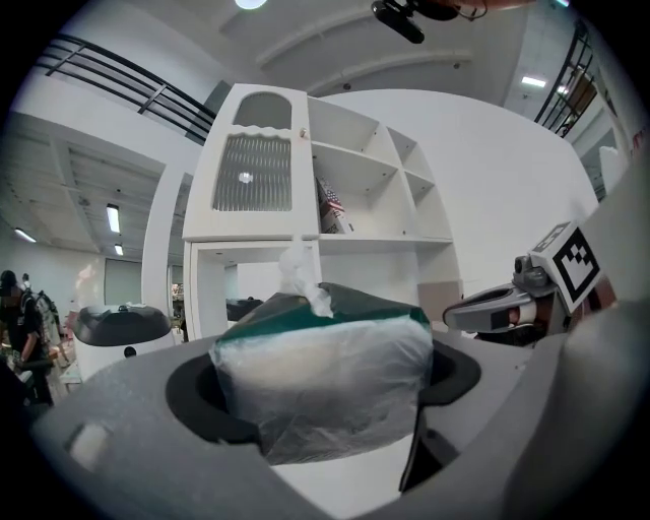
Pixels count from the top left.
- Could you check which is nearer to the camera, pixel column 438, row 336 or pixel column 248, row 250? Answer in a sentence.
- Pixel column 438, row 336 and pixel column 248, row 250 differ in depth, and the closer of them is pixel column 438, row 336.
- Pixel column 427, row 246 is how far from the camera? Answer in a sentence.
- Pixel column 427, row 246 appears at a camera distance of 65.5 cm.
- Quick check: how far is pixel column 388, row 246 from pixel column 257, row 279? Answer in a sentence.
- Taking depth into account, pixel column 388, row 246 and pixel column 257, row 279 are 126.3 cm apart.
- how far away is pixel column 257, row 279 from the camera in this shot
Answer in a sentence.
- Measured from the camera, pixel column 257, row 279 is 140.2 cm away.
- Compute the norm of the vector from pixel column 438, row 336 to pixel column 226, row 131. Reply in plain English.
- Straight-line distance, pixel column 438, row 336 to pixel column 226, row 131: 58.2 cm.
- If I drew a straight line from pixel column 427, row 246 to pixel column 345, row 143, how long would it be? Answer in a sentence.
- Measured in 3D, the distance from pixel column 427, row 246 to pixel column 345, row 143 is 68.9 cm.
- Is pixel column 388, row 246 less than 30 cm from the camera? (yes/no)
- No.
